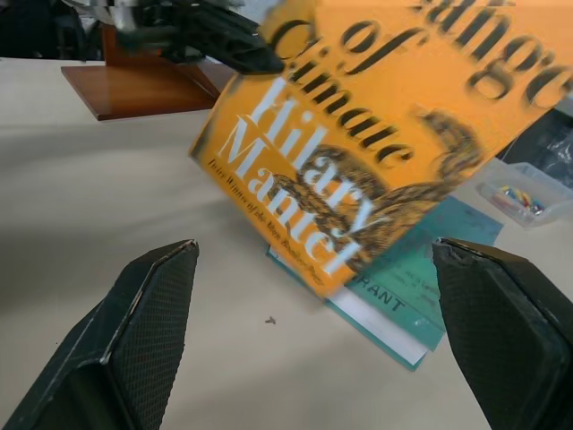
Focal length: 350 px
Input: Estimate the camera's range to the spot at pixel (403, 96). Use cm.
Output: It's 22.4 cm away.
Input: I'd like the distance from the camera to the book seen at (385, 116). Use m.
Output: Roughly 0.231 m.
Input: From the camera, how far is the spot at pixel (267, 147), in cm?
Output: I'd estimate 27.9 cm.
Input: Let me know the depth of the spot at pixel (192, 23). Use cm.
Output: That's 23.6 cm.
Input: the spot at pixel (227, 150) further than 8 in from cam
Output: yes
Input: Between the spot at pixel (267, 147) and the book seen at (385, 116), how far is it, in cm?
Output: approx 9.4 cm
